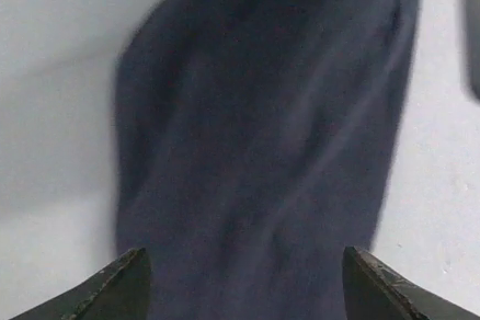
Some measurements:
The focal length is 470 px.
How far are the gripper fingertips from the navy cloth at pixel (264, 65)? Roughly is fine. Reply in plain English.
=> approx 85 millimeters
